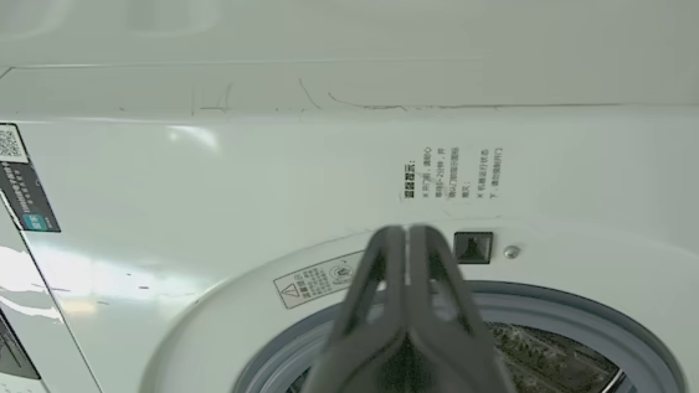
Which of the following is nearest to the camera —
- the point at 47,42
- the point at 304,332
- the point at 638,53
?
the point at 638,53

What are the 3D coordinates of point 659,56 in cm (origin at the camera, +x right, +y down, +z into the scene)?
(16.3, -7.4, 31.0)

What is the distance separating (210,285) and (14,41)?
0.179 m

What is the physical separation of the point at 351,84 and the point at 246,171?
0.067 meters

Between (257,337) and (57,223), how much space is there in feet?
0.465

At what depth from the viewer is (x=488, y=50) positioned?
32.5cm

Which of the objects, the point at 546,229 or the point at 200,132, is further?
the point at 546,229

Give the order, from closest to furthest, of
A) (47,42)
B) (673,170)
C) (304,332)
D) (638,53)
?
(673,170), (638,53), (47,42), (304,332)

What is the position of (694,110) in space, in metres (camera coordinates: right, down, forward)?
(0.158, -0.040, 0.268)

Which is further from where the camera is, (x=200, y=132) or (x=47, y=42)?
(x=47, y=42)

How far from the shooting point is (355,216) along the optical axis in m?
0.314

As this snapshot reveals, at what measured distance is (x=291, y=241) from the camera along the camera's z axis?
12.88 inches

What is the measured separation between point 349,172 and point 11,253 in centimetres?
20.0

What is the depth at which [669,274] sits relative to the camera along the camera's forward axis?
35.0cm

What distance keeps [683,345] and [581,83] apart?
21.7 centimetres

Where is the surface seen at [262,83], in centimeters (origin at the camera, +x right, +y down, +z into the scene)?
(-4.2, -5.5, 30.5)

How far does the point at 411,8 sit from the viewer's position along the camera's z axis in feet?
1.269

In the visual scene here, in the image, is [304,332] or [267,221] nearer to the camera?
[267,221]

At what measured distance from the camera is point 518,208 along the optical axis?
30.4 cm

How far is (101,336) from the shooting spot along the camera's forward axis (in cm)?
38.8

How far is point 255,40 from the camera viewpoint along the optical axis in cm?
35.0

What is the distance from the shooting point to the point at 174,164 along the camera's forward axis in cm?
30.5
